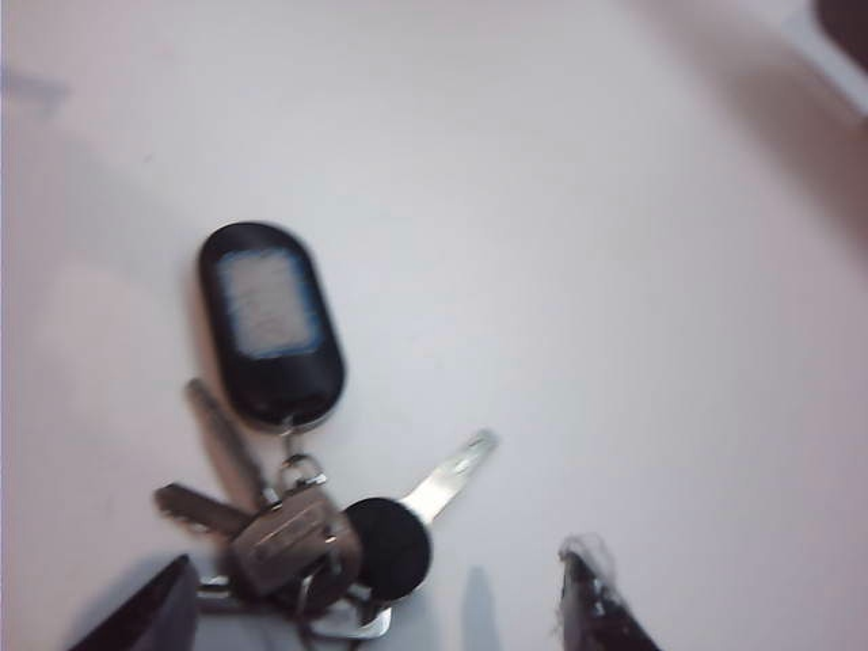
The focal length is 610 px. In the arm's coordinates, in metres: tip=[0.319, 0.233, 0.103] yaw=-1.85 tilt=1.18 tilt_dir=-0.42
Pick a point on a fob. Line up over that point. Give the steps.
Fob: pixel (275, 342)
Going straight down, the gripper lands at: (309, 627)
Offset right in the picture: about -0.023 m
Offset up in the picture: about 0.072 m
Picture right, in the arm's axes = (cos(yaw), sin(yaw)) = (cos(-1.85), sin(-1.85)) = (-0.276, -0.961)
Picture up, in the arm's axes = (-sin(yaw), cos(yaw)) = (0.961, -0.276)
Move = offset right * picture right + offset up * picture up = -0.023 * (-0.276, -0.961) + 0.072 * (0.961, -0.276) = (0.076, 0.002) m
Goal = tip + move = (0.319, 0.233) + (0.076, 0.002) = (0.395, 0.235) m
Distance to move = sqrt(0.076^2 + 0.002^2) = 0.076 m
Lined up before moving (within 0.02 m)? 0.076 >= 0.02, so no
